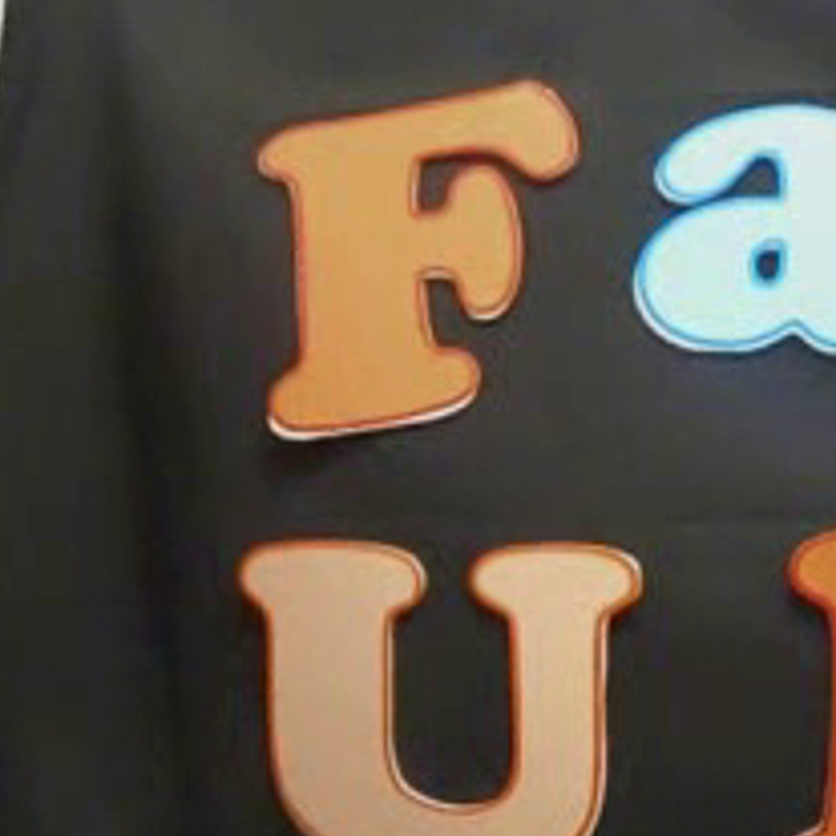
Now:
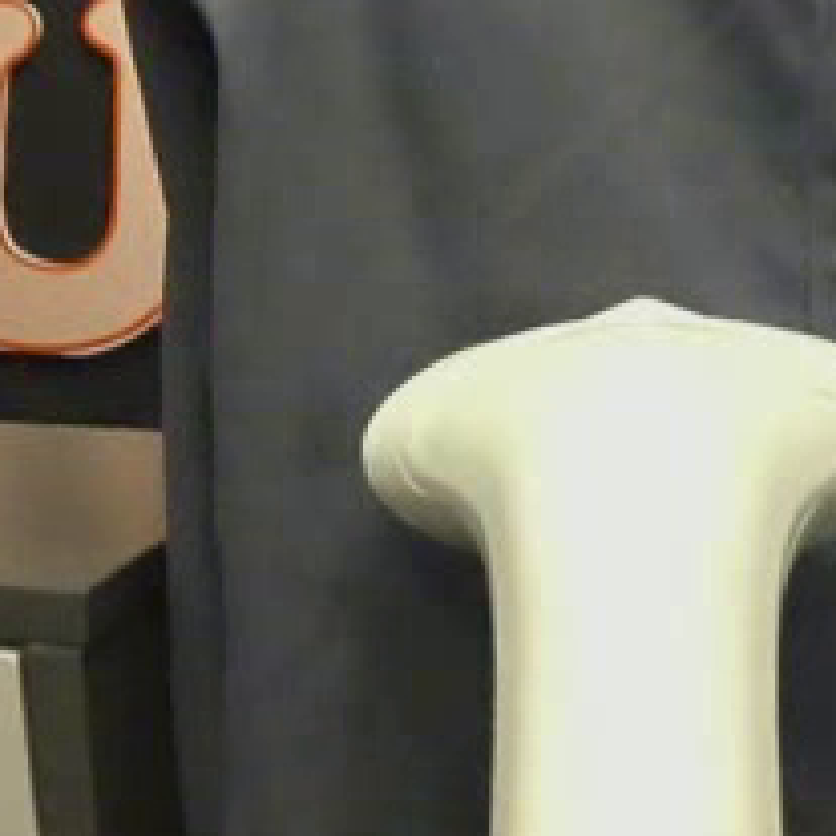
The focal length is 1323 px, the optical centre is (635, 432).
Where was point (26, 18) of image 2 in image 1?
[408, 568]
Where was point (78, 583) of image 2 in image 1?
out of view
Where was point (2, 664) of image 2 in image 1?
out of view
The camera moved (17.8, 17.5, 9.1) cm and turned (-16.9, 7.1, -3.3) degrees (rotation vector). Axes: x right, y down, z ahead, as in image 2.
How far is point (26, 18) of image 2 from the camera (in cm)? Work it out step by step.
Match in image 1: (408, 568)
Lens distortion: too large to triangulate
Depth ≈ 97.9 cm
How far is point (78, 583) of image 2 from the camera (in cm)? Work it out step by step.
Match in image 1: out of view, so can't triangulate
Depth ≈ 33.9 cm
